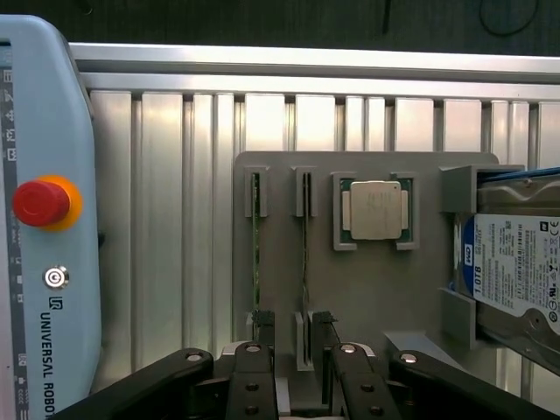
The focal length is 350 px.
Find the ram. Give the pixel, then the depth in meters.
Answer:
(305, 237), 0.245 meters

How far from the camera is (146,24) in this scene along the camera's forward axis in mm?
1090

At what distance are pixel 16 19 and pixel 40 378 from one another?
24.0cm

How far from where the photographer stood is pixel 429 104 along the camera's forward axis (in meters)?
0.28

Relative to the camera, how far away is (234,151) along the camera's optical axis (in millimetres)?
272

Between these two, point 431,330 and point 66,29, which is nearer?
point 431,330

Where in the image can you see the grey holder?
(280, 263)

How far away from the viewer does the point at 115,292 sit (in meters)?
0.27

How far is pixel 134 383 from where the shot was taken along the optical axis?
0.278ft

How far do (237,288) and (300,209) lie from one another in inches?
3.28

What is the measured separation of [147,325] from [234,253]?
0.296ft

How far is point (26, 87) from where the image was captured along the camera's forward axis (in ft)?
0.74

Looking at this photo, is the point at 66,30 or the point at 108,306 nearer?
the point at 108,306

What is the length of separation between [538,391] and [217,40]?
1155 millimetres

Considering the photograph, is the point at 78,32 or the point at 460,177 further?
the point at 78,32

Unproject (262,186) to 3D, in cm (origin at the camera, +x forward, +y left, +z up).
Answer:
(24.1, 1.2, 1.9)

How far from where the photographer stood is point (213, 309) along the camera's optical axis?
272 mm

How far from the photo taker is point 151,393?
0.08 metres

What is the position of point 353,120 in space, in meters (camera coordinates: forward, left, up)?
(0.274, -0.059, 0.075)
